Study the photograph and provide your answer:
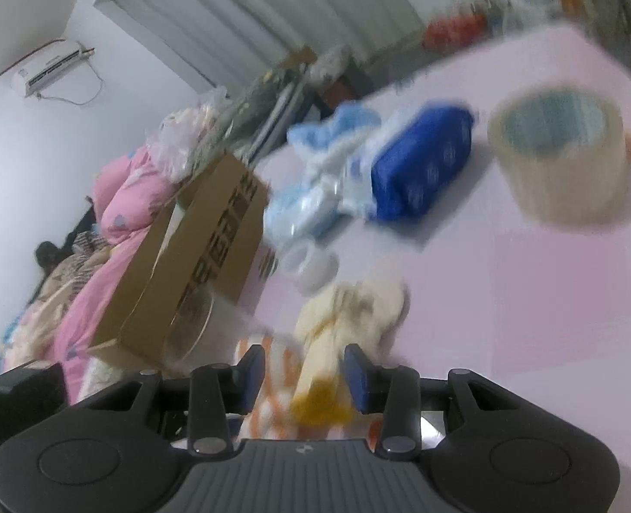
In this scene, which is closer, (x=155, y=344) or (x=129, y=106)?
(x=155, y=344)

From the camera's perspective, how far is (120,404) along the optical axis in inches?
2.55

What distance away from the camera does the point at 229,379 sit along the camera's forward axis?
0.09 metres

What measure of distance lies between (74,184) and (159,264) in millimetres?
2597

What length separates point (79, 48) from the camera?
2.08m

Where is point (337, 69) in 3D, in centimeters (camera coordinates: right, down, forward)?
(11.8, -94.5, 144.3)

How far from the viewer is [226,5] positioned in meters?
2.18

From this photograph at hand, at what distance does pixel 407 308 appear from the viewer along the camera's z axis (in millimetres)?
216

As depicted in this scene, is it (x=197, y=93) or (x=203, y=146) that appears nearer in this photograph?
(x=203, y=146)

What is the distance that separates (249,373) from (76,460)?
6.3cm

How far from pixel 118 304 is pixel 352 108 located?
43.6 cm

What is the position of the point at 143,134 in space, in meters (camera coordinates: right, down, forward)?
(-1.644, -1.205, 2.657)

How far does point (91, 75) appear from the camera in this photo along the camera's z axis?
2.29 m

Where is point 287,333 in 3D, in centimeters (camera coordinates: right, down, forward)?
(-2.4, 6.7, 27.5)

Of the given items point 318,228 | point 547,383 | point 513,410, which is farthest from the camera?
point 318,228

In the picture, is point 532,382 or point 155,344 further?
point 155,344

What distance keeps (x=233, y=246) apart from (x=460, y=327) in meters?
0.29

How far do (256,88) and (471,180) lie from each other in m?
1.01

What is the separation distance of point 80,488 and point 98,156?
3.06 metres

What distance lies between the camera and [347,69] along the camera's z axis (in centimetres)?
165.0

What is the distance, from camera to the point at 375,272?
0.26 meters

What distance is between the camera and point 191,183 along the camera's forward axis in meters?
0.50

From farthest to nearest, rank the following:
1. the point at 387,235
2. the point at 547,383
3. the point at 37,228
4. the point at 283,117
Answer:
the point at 37,228 > the point at 283,117 > the point at 387,235 > the point at 547,383
